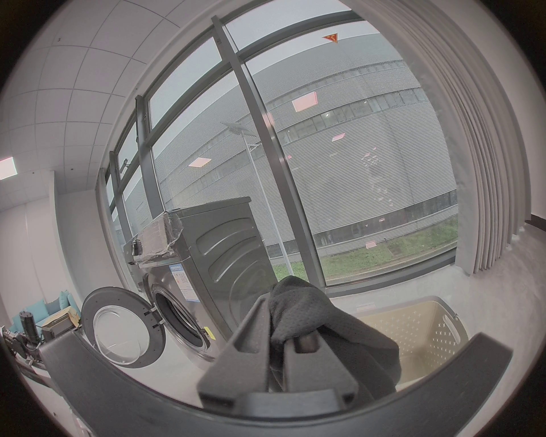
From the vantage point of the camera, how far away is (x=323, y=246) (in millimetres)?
970

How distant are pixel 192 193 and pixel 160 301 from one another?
39.41 inches

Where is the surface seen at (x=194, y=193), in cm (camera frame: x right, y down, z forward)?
(-72.1, -22.9, 125.9)

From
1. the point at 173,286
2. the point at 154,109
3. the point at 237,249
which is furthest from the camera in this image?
the point at 154,109

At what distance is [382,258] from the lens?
838mm

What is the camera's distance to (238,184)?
1.06 meters

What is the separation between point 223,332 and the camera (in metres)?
0.33

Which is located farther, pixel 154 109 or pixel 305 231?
pixel 154 109

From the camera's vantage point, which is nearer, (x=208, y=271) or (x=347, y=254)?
(x=208, y=271)

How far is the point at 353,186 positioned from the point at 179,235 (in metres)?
0.89

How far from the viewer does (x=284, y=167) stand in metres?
0.85

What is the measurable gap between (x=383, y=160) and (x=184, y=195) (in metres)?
1.65

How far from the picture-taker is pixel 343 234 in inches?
35.60

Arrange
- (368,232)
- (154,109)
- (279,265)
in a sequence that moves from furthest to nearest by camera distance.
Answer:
(154,109) → (279,265) → (368,232)

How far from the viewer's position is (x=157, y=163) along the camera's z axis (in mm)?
1437

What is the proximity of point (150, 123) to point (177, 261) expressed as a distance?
7.145 feet

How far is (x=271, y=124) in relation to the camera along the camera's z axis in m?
0.86

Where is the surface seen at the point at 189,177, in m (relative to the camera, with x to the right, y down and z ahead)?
(-0.781, -0.374, 1.251)

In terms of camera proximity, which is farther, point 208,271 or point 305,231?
point 305,231

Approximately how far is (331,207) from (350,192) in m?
0.15

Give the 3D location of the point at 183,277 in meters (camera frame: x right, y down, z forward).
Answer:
(-0.222, 0.149, 0.318)

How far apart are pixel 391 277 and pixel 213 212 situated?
1.13 m

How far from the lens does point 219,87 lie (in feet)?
3.14
